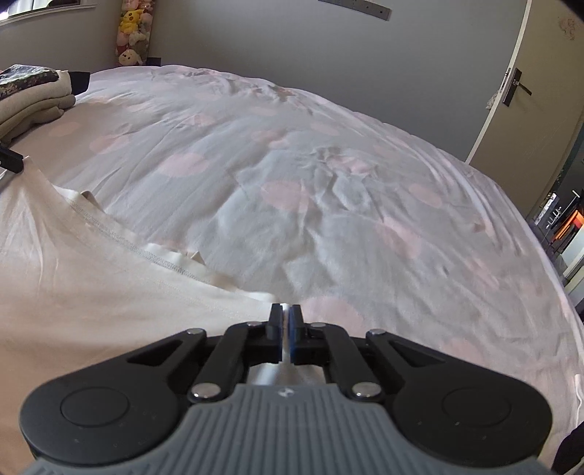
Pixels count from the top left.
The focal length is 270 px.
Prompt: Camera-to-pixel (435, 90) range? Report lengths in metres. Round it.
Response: Depth: 1.25 meters.

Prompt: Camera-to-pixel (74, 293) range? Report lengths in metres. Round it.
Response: Depth: 0.15 meters.

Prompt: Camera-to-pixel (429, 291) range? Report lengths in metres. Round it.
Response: Depth: 0.27 meters.

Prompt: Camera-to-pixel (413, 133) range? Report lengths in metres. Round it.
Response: Depth: 1.44 meters.

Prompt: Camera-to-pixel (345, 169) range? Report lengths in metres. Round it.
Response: Depth: 0.44 meters.

